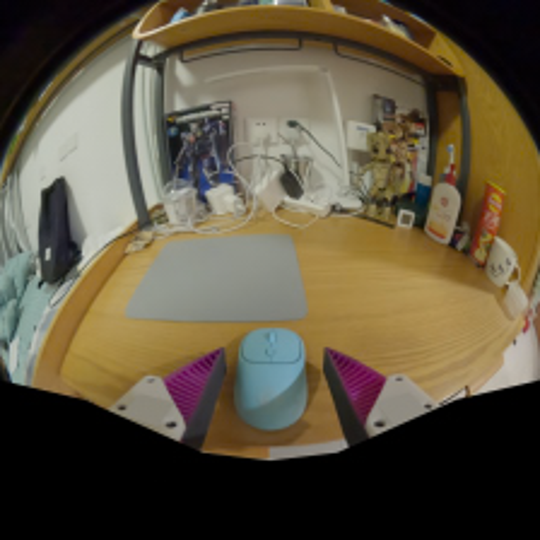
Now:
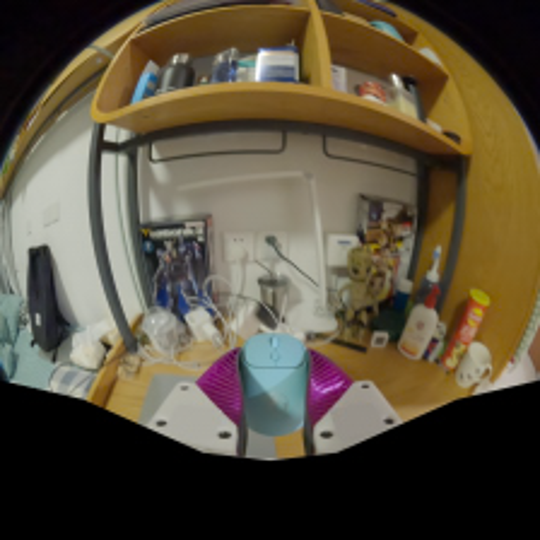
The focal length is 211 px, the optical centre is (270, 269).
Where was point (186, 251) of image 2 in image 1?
[211, 129]
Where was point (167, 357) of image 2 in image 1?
[184, 226]
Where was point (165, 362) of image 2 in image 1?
[181, 230]
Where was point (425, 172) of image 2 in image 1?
[430, 88]
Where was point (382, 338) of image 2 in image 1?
[408, 216]
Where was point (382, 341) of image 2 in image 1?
[408, 220]
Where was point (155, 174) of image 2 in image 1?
[180, 80]
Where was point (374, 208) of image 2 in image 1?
[388, 103]
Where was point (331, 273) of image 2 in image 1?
[352, 159]
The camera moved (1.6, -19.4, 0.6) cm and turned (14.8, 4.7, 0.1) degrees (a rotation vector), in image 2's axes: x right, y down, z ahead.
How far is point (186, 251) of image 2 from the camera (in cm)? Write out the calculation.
In image 1: (211, 129)
Lens distortion: too large to triangulate
Estimated depth ≈ 50.3 cm
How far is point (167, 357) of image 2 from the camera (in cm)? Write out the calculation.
In image 1: (184, 226)
Lens distortion: too large to triangulate
Estimated depth ≈ 44.0 cm
